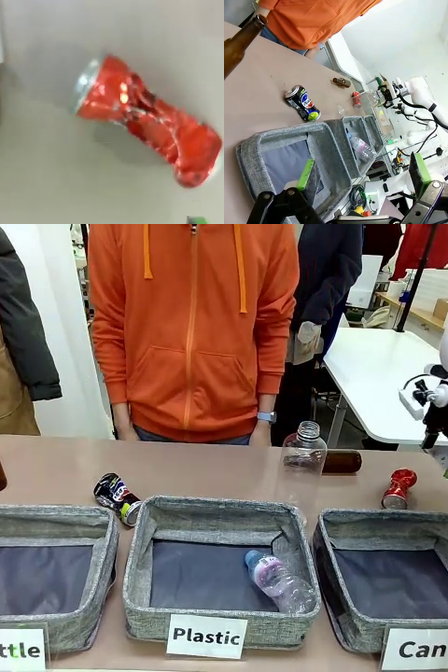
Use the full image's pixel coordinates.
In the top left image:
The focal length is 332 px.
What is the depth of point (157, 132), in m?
0.233
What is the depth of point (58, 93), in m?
0.262
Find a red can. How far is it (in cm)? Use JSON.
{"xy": [148, 120], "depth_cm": 22.6}
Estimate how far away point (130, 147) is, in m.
0.284
